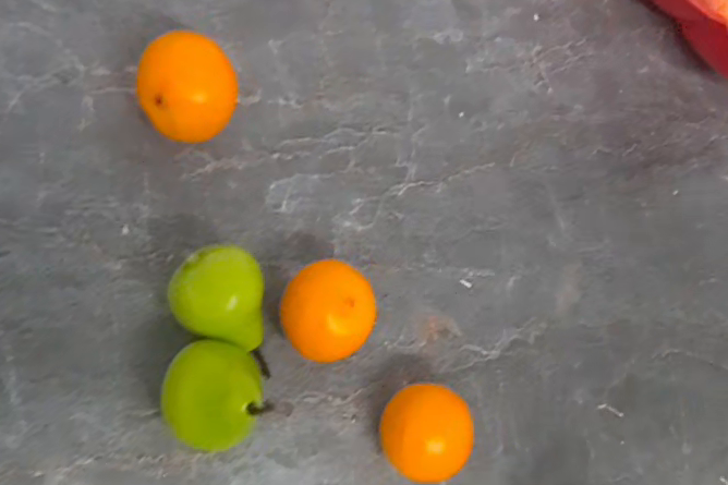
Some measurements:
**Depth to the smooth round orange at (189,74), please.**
Somewhere near 23.4 cm.

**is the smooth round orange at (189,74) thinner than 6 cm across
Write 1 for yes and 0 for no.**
1

